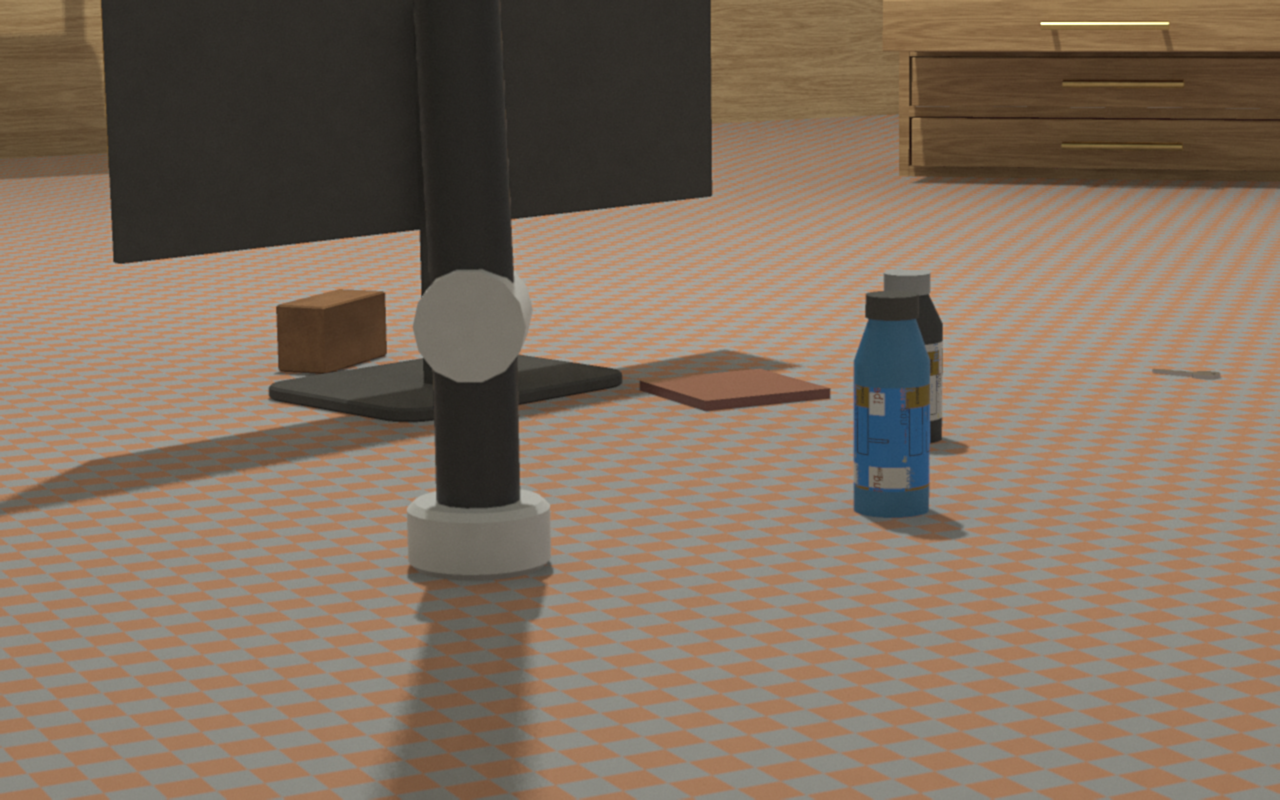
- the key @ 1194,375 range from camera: 194 cm
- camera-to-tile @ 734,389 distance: 187 cm
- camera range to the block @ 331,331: 201 cm
